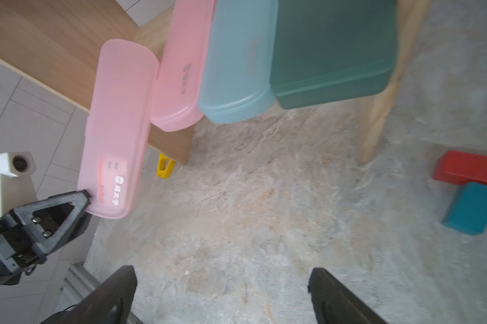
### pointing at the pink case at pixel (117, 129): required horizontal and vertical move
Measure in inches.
The alignment correction needed for the pink case at pixel (117, 129) in the gripper's frame is 5.4 inches left and 1.0 inches up.

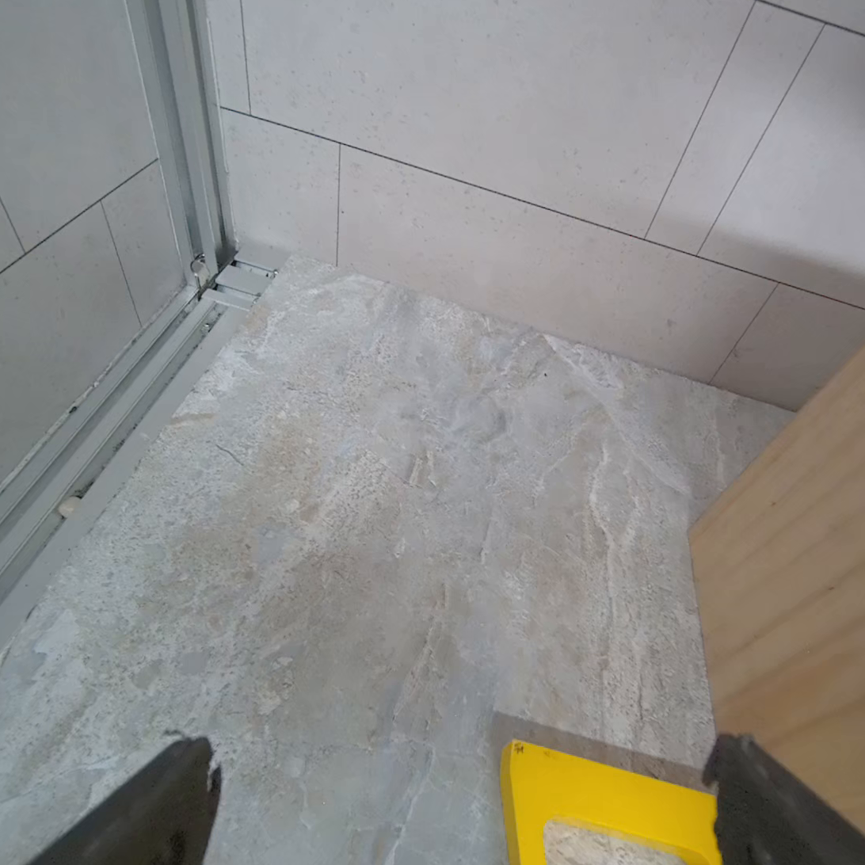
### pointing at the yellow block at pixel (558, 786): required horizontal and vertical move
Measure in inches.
The alignment correction needed for the yellow block at pixel (558, 786) in the gripper's frame is 1.4 inches right and 4.3 inches down.

